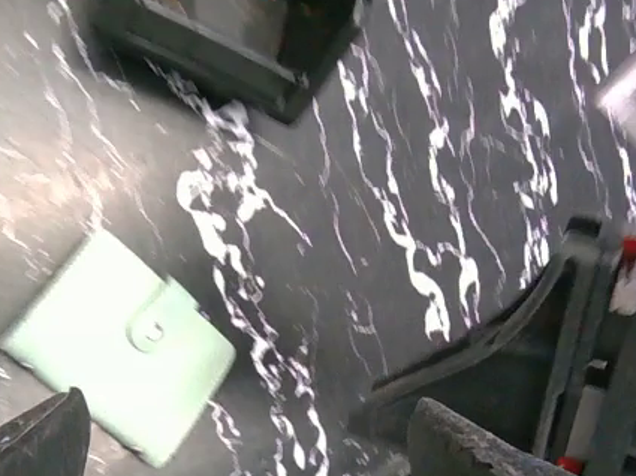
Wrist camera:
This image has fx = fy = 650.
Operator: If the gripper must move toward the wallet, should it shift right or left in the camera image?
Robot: left
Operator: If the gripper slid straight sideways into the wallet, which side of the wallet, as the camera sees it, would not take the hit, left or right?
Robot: left
